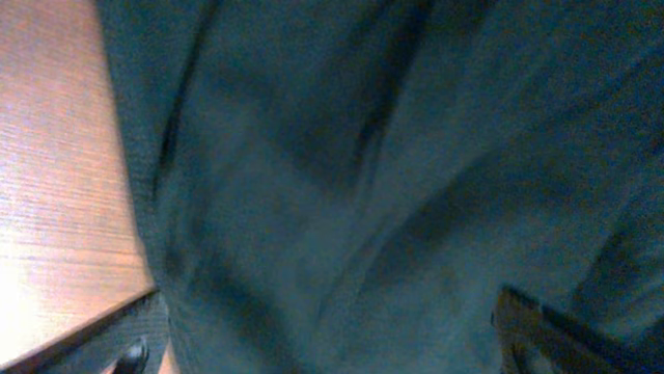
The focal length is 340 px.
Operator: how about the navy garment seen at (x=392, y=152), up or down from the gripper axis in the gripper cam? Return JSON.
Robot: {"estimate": "up"}
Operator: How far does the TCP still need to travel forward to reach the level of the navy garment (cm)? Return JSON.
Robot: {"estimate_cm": 9.7}
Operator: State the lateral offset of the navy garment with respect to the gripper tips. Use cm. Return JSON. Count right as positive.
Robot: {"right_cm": 3.2}
